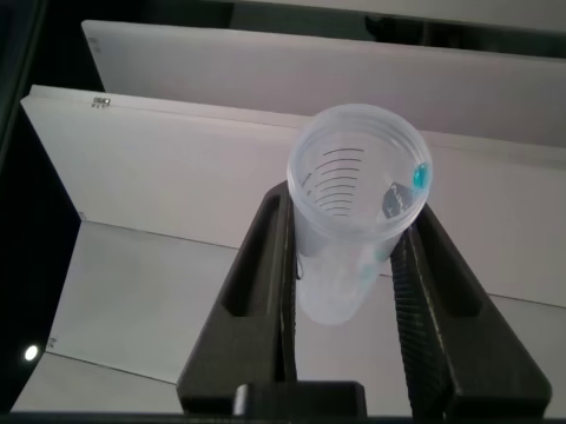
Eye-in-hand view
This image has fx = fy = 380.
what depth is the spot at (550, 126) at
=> It's roughly 89.8 centimetres from the lens.
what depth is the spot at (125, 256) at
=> It's roughly 119.0 centimetres from the lens.
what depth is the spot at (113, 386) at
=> It's roughly 110.9 centimetres from the lens.
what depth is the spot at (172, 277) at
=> It's roughly 114.9 centimetres from the lens.
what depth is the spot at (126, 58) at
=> It's roughly 107.9 centimetres from the lens.
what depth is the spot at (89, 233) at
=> It's roughly 122.9 centimetres from the lens.
